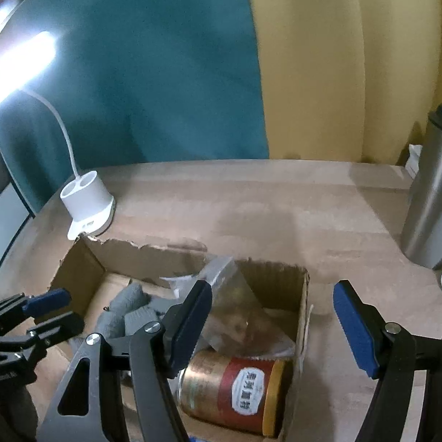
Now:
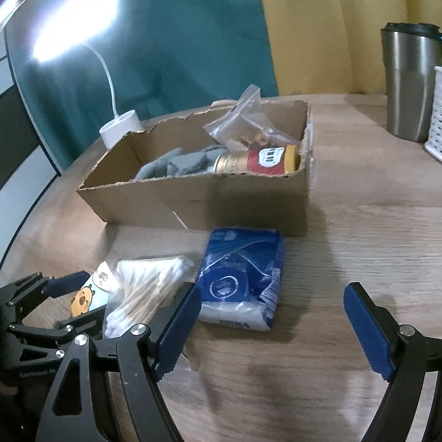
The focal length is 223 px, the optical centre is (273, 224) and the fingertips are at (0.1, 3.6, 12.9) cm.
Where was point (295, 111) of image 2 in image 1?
[288, 276]
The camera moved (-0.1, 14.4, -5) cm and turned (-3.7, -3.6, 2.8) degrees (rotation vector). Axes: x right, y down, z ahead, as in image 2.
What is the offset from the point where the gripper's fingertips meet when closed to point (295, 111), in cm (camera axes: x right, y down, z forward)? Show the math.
Match in image 1: (288, 276)
Lens distortion: too large to triangulate
Depth by eye ≈ 20.9 cm
Right of the camera ≈ 2.3 cm
Down from the camera ≈ -11.7 cm
From the fingertips = (right, down, depth) − fingertips = (2.3, -11.7, 20.9) − (0.1, 3.6, 12.9) = (2.2, -15.3, 8.0) cm
Between the fingers? no
